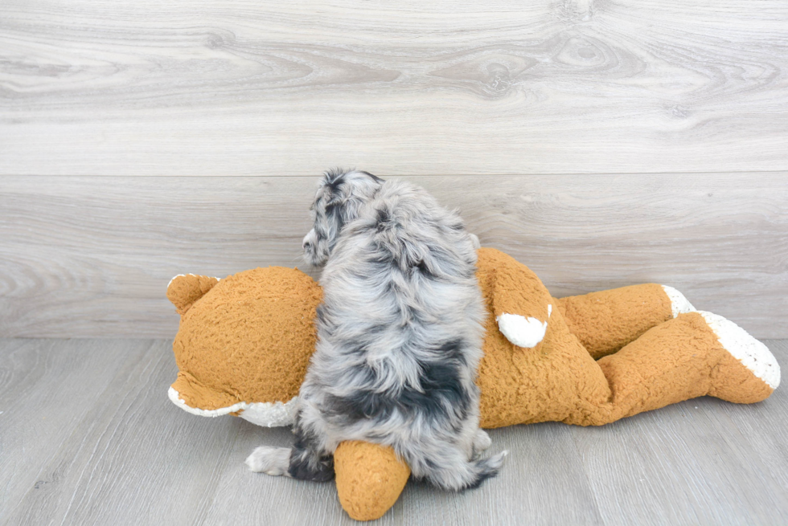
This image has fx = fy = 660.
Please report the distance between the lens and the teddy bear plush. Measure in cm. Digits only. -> 68.3
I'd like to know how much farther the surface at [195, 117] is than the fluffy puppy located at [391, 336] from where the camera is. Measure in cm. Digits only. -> 19.2
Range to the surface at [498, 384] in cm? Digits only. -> 68.1
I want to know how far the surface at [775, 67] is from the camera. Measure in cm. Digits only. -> 74.8
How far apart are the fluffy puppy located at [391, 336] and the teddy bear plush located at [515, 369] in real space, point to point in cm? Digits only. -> 16.4
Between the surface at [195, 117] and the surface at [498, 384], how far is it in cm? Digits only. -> 46.9
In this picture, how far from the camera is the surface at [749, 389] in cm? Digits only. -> 71.6
